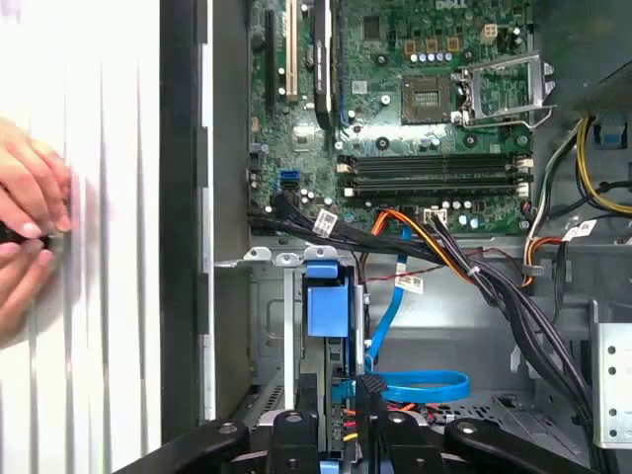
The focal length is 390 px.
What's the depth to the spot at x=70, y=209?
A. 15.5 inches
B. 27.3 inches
A
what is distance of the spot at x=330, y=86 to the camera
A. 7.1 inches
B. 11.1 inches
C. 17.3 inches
B
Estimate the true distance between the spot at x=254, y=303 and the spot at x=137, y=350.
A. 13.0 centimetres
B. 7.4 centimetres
A
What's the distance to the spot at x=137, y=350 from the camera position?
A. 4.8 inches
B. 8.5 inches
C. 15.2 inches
C
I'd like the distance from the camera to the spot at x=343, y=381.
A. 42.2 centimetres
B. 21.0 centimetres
B
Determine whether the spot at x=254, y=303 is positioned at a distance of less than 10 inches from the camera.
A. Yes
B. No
B
